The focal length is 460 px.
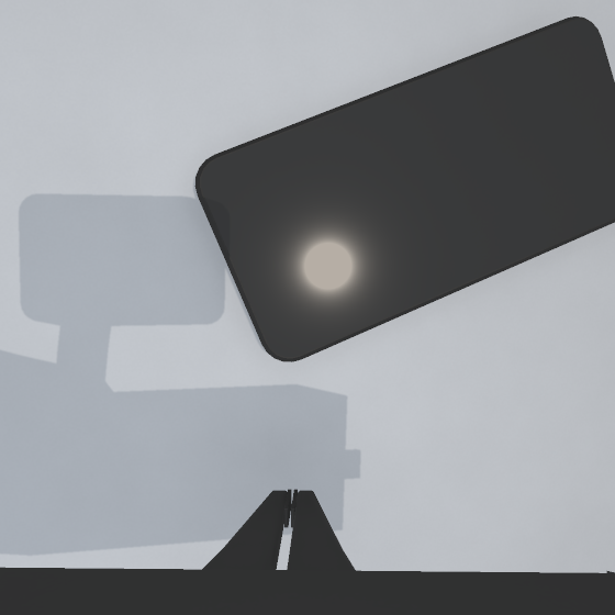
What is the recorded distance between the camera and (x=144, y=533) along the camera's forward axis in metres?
0.156

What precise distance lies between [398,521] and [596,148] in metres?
0.149

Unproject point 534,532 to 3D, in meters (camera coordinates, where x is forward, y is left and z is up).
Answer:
(0.177, -0.088, -0.087)

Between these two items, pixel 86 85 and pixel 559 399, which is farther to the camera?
pixel 559 399

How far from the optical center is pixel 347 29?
150 millimetres

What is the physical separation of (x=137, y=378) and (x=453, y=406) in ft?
0.366

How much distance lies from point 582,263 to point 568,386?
46mm

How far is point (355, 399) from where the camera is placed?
0.162 m

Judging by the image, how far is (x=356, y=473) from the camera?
16.5 cm

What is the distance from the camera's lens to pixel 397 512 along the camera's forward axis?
0.552ft

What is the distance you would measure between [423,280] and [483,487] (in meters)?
0.084

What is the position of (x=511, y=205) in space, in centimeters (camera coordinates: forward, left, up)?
(15.5, -6.9, 3.4)

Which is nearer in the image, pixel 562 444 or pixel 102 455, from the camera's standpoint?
pixel 102 455

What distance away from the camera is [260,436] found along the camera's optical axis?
0.159 metres

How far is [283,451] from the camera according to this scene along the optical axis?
16.0 cm

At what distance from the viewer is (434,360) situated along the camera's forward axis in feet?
0.541

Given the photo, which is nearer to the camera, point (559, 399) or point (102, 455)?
point (102, 455)
